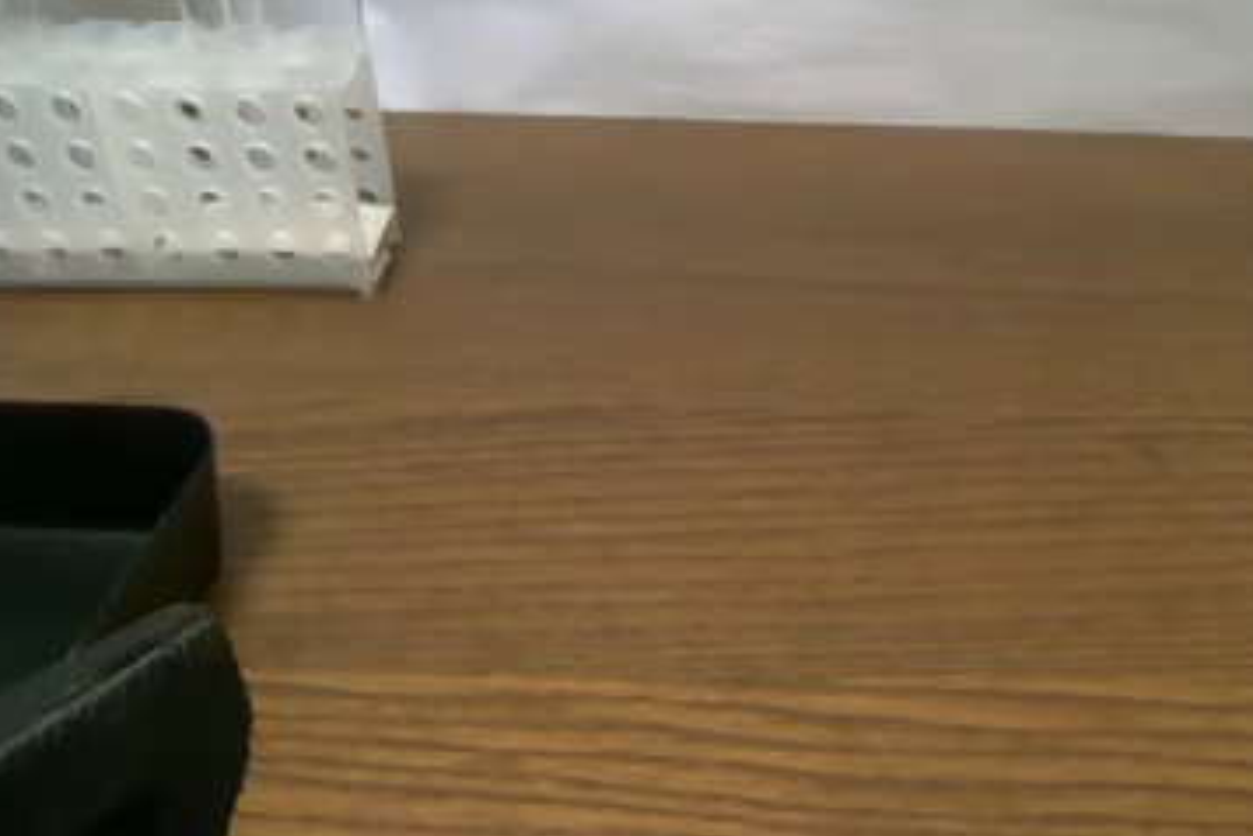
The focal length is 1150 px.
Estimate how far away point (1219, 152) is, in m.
0.617
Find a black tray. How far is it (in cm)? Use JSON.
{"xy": [8, 515], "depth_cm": 34.0}
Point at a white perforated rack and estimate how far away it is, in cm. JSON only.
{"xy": [110, 155], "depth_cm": 43.0}
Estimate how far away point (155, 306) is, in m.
0.449
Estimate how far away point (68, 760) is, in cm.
7.8
